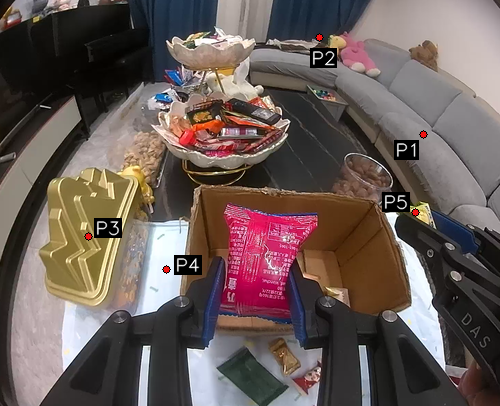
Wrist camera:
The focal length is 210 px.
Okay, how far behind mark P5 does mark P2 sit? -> 170.8 cm
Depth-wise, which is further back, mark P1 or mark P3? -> mark P1
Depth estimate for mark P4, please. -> 31.4 cm
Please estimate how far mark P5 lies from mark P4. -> 33.8 cm
